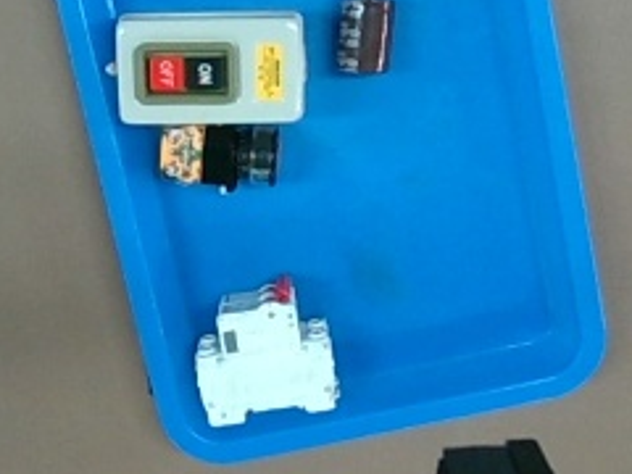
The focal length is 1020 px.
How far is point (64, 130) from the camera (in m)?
0.60
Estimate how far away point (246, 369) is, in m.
0.58
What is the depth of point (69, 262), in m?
0.61
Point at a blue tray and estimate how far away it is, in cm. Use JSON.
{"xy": [422, 214], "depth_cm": 60.3}
